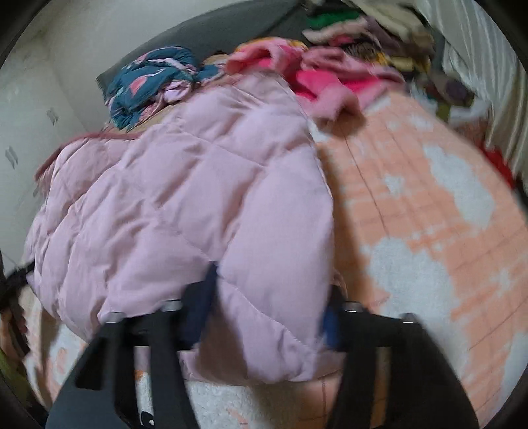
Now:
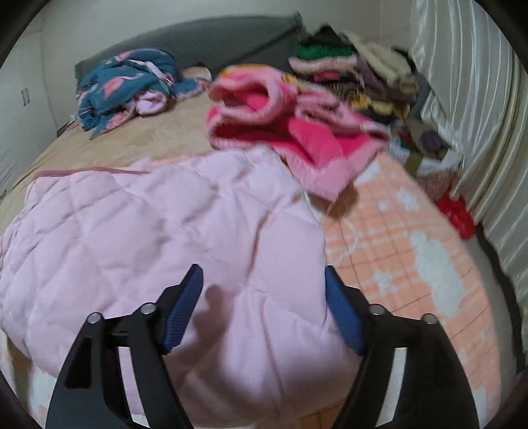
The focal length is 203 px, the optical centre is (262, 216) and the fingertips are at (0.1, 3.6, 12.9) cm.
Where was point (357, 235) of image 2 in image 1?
[364, 148]
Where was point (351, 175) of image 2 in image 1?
[352, 100]
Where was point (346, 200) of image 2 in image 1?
[352, 124]
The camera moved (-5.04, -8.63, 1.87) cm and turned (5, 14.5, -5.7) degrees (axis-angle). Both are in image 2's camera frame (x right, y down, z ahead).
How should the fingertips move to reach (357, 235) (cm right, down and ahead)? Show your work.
Same point in image 1: (364, 148)
Lens distortion: too large to triangulate
Depth by eye ≈ 25.9 cm
Right of the camera ≈ 13.2 cm
Down from the camera ≈ 2.7 cm
Offset = (right, down, depth) − fingertips = (13.2, 2.7, 25.9) − (0.1, 3.6, 12.9) = (13.1, -0.9, 13.0) cm
If I closed now, would that point be between the fingertips? no
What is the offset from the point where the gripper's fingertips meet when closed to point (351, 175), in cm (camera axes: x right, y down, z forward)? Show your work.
Same point in image 1: (352, 100)
Lens distortion: too large to triangulate
Depth by eye ≈ 26.5 cm
Right of the camera ≈ 12.7 cm
Down from the camera ≈ -5.8 cm
Offset = (right, down, depth) − fingertips = (12.7, -5.8, 26.5) − (0.1, 3.6, 12.9) = (12.6, -9.4, 13.6) cm
If I closed now, would that point be between the fingertips? no
